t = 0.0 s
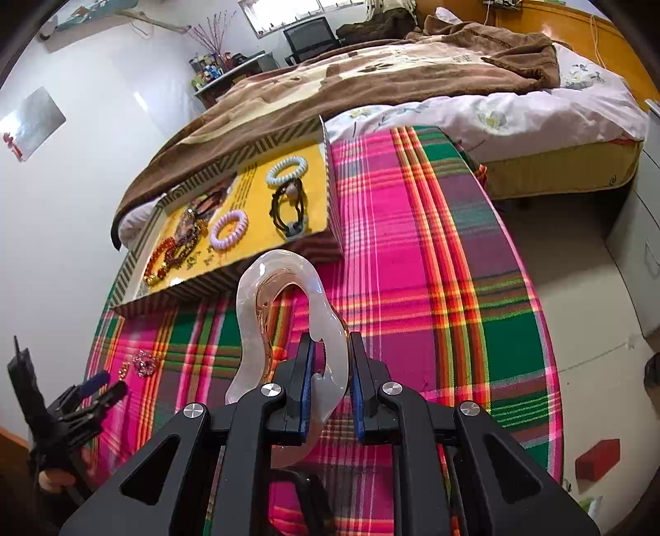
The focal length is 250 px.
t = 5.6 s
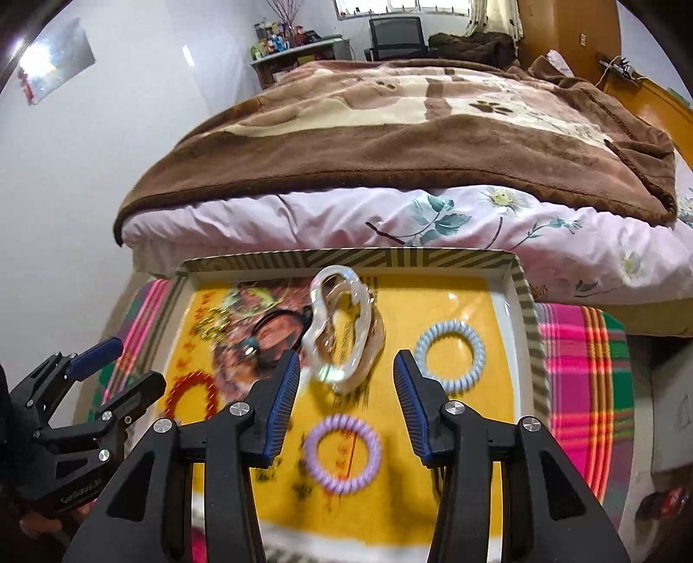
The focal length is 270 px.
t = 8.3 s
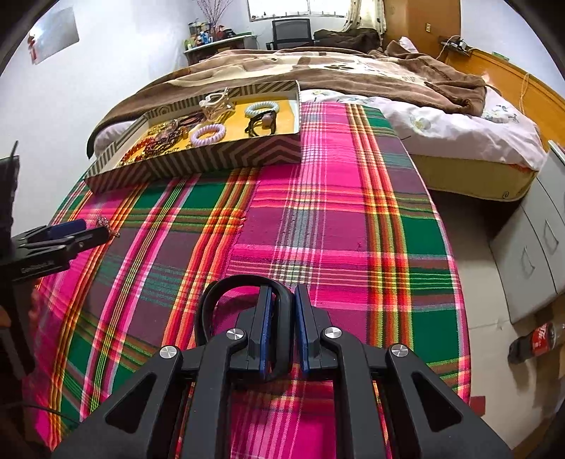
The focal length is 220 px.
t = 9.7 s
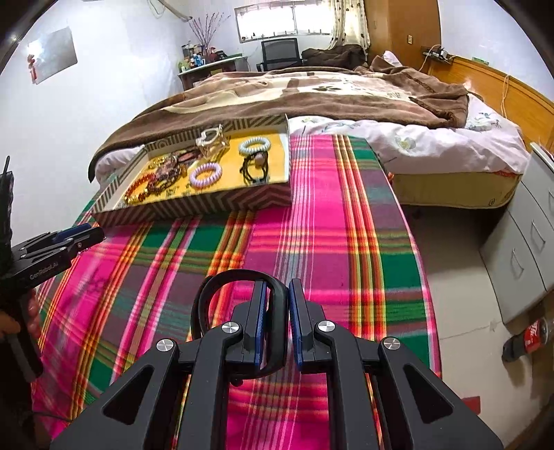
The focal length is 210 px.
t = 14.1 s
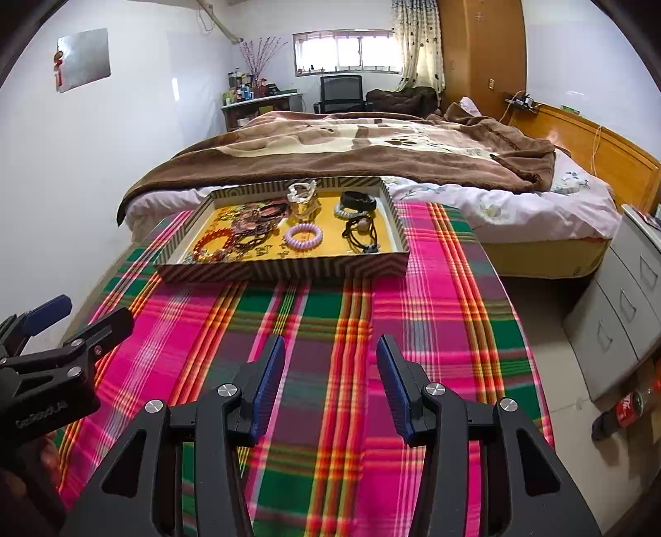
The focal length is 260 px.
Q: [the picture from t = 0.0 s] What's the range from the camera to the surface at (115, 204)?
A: 1.101 m.
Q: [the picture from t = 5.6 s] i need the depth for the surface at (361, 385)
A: 0.179 m.
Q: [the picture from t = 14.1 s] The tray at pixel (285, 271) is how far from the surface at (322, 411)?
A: 0.156 m.
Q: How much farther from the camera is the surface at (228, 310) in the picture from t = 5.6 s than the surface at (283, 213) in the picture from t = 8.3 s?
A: 0.069 m.
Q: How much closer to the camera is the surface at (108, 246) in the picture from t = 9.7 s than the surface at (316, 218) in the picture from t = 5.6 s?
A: 0.140 m.
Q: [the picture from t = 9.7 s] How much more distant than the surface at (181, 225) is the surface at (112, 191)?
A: 0.059 m.
